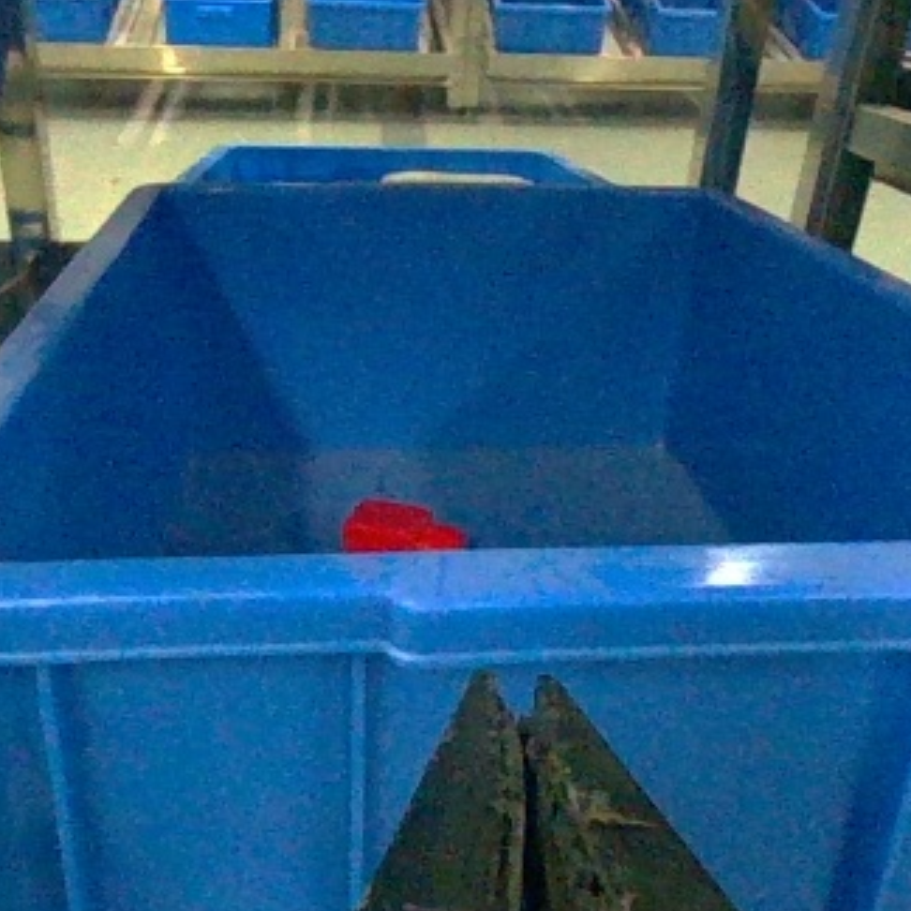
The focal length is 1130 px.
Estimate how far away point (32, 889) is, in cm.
27.0
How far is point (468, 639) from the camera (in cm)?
22.9
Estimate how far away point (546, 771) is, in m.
0.084
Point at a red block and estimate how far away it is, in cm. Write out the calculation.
Location: (397, 524)
Edge pixels: (344, 525), (451, 525)
Span in pixels = 451 - 344 = 107 px
Real span ≈ 5.4 cm
Distance = focal length · real span / span in pixels = 1130 · 5.4 / 107 = 57.0 cm
